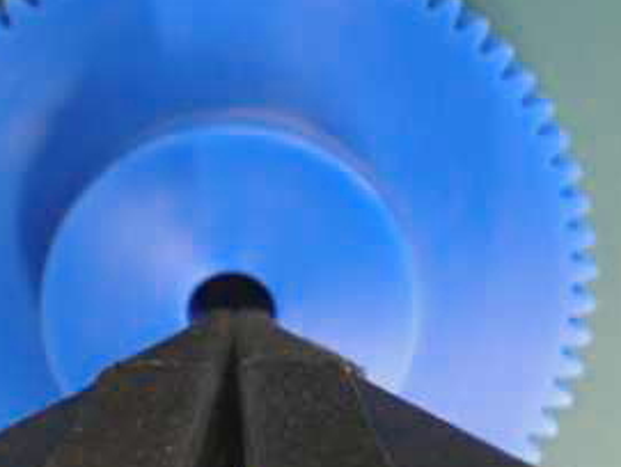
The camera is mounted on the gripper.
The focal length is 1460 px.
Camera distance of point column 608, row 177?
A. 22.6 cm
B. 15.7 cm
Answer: A.
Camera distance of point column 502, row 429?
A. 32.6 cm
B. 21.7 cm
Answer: B.
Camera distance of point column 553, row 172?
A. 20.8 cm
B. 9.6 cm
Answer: A.
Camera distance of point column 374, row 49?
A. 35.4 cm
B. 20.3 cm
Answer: B.
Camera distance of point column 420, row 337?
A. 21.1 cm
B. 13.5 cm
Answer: A.
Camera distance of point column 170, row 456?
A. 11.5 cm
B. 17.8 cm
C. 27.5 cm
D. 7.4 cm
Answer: A.
